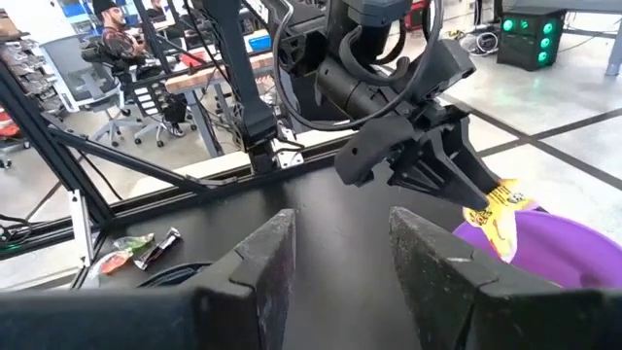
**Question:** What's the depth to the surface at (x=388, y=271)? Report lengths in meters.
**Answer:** 0.437

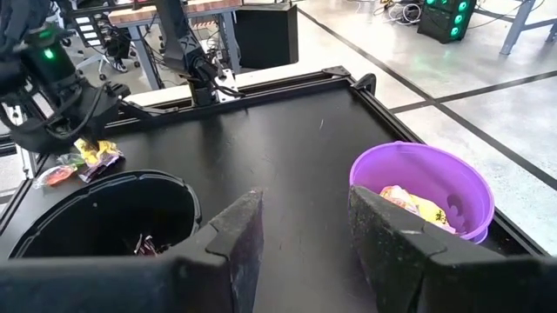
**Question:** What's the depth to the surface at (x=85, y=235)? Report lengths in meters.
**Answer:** 0.337

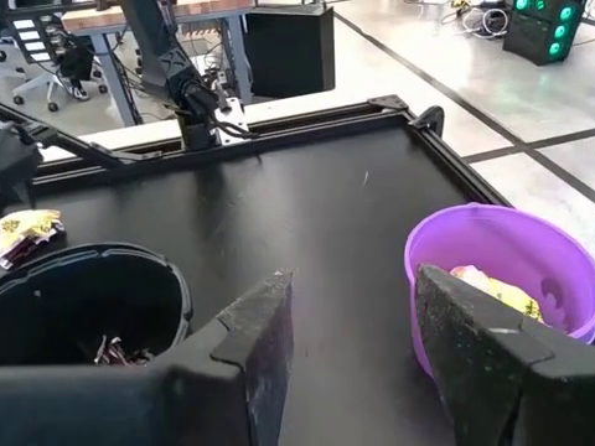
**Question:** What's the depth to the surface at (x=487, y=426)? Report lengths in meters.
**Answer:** 0.070

